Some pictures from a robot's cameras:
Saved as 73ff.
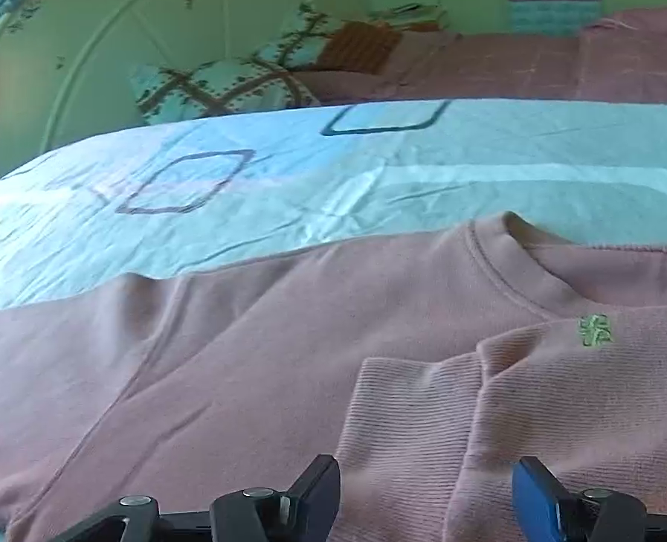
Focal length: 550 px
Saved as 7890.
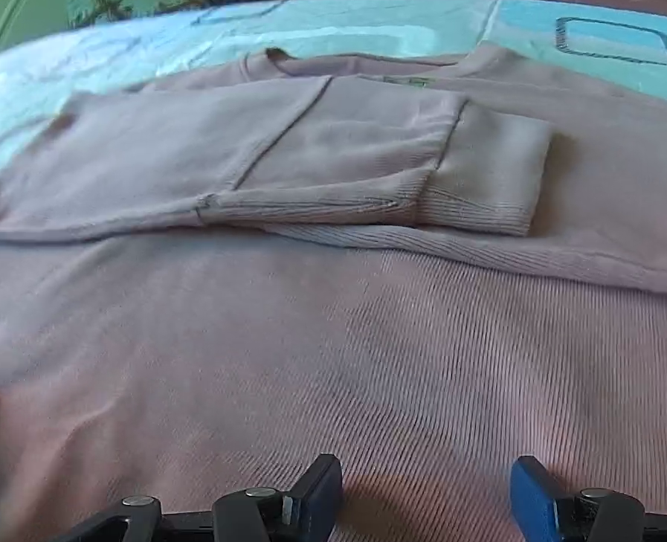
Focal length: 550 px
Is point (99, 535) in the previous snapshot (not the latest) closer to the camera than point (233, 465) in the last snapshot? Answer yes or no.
yes
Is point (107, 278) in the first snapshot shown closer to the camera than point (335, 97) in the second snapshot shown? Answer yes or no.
no
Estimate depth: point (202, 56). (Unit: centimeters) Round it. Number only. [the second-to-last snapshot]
140
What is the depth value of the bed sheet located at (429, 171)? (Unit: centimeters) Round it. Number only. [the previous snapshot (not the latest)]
38
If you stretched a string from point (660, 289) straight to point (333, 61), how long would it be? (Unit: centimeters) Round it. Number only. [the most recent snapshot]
29
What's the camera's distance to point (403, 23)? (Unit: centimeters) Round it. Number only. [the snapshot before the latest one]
216
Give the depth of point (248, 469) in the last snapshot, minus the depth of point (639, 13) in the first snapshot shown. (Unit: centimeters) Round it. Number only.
-120
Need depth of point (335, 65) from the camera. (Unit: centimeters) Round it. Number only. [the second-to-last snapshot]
156
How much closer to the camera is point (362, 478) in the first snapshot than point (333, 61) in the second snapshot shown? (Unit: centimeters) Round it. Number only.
21
